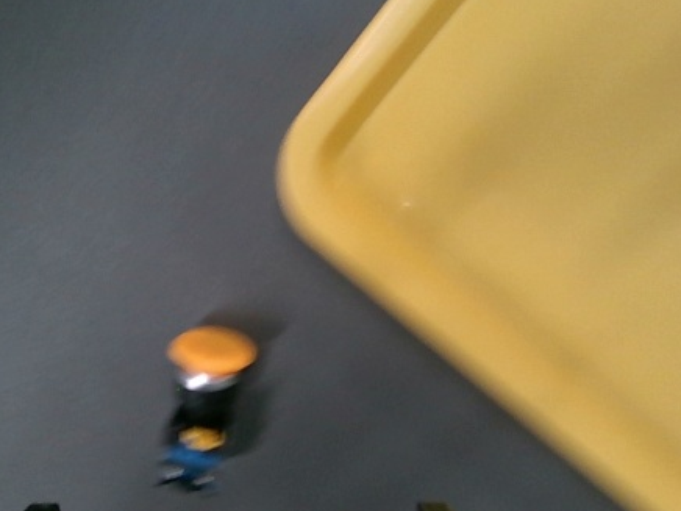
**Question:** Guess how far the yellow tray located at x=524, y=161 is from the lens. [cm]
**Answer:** 26.6 centimetres

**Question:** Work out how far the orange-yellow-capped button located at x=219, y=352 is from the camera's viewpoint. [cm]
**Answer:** 28.6 centimetres

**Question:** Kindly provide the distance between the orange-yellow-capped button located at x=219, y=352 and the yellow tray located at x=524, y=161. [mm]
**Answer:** 162 millimetres

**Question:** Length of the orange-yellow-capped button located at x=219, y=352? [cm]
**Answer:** 4.1 centimetres

